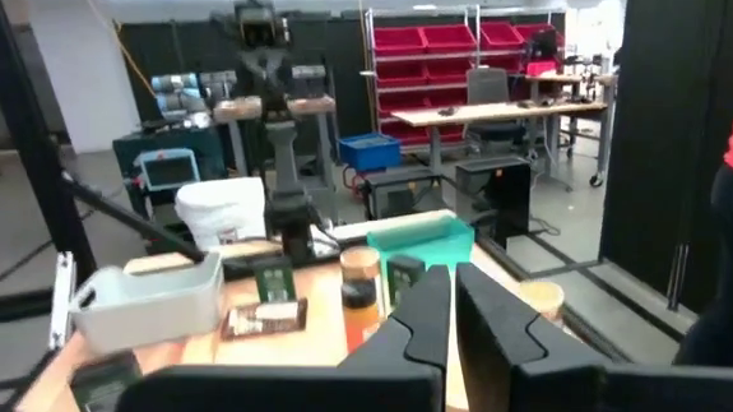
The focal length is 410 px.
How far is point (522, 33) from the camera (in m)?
4.436
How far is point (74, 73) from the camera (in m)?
3.776
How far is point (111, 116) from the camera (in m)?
3.908
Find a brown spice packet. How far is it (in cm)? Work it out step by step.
Location: (259, 319)
Edges: (223, 324), (306, 313)
Span in pixels = sqrt((306 - 223)**2 + (324 - 313)**2) = 84 px
Real span ~ 12.6 cm
Distance from the camera = focal length * real span / span in pixels = 410 * 12.6 / 84 = 61.5 cm
